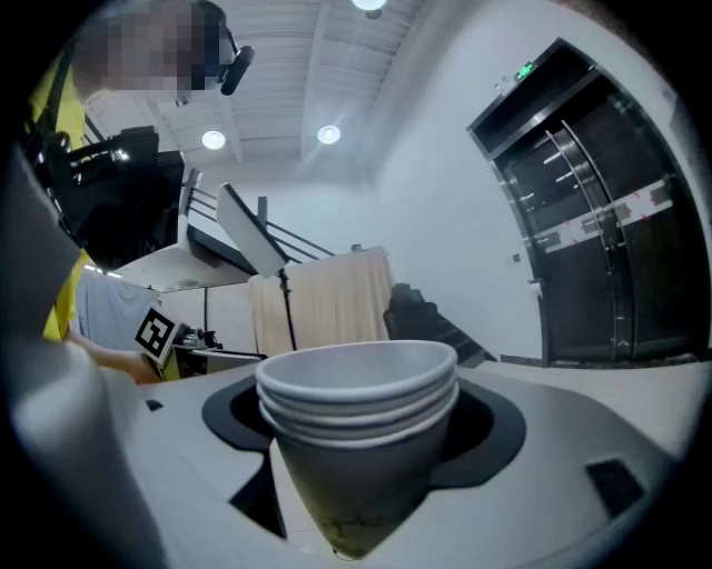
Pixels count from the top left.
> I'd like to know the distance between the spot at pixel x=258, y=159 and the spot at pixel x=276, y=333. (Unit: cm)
455.3
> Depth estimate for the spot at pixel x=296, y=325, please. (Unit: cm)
179.8
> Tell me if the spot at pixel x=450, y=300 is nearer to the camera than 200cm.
no
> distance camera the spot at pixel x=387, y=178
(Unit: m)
3.546
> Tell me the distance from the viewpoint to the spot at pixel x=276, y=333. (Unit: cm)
186.1
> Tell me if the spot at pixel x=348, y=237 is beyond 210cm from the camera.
yes
